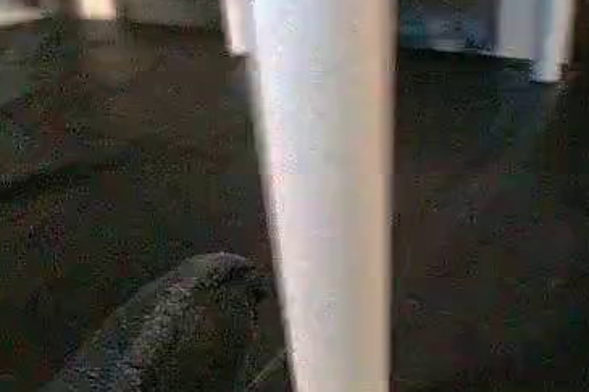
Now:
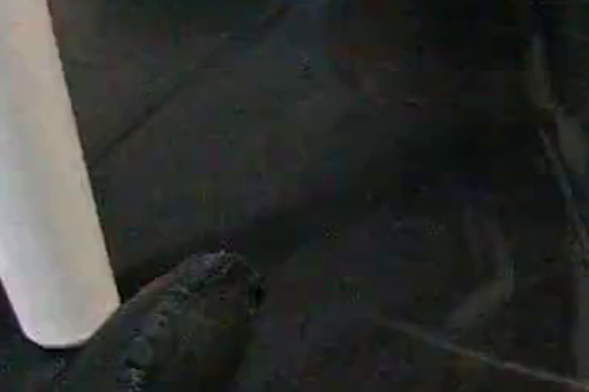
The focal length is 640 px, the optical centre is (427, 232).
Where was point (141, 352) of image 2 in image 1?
on the gripper
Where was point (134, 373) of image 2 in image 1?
on the gripper
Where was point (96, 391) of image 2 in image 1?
on the gripper
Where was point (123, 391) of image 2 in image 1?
on the gripper
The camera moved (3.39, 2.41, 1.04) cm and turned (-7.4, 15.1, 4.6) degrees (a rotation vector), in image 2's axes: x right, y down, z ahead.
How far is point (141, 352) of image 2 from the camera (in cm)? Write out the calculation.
In image 1: it moves with the camera, so can't triangulate
Depth by eye ≈ 6.8 cm
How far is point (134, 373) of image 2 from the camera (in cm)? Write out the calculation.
In image 1: it moves with the camera, so can't triangulate
Depth by eye ≈ 6.5 cm
